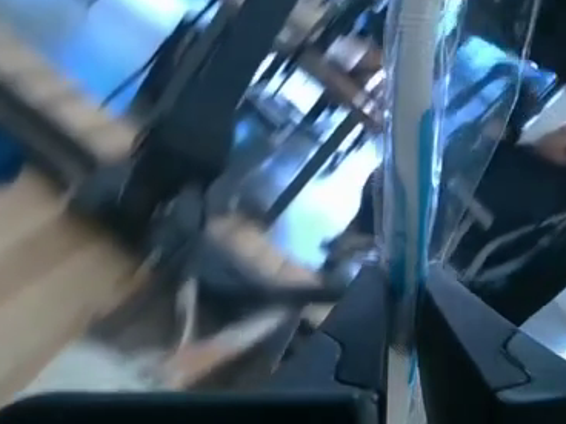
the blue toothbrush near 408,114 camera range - 0.088m
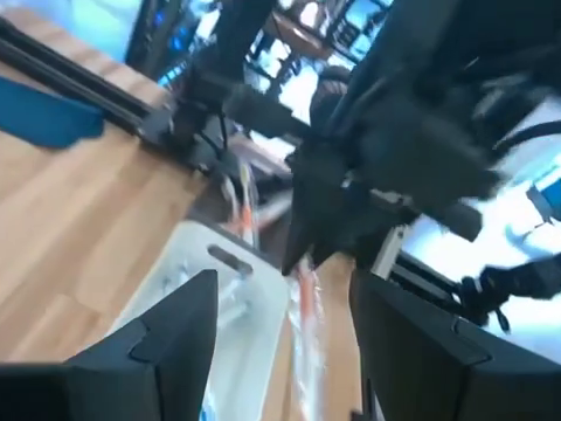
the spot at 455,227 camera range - 0.247m
